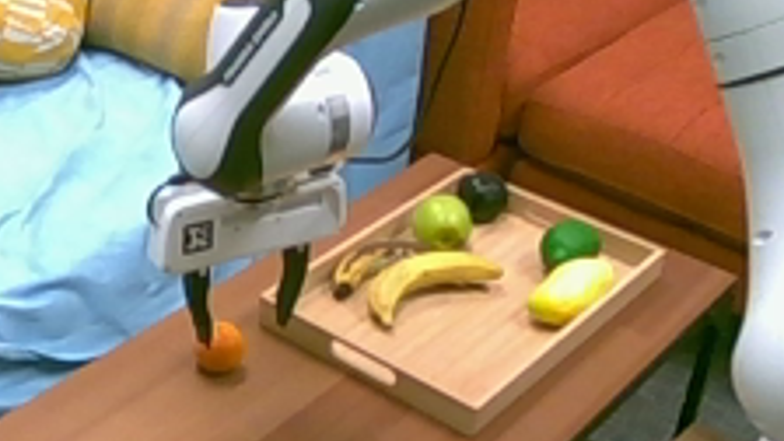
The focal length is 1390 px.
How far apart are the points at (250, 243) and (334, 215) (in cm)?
9.3
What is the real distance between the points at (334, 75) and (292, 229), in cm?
21.5
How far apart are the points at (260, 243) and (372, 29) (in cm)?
35.2
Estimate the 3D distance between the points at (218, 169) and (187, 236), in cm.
17.6
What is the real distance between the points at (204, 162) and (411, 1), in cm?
22.2
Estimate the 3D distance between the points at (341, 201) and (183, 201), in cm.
16.8
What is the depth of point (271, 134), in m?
1.120
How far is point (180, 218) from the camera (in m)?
1.280
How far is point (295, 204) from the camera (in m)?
1.336
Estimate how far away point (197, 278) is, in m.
1.331
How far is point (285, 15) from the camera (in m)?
1.031
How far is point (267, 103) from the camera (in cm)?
107.1
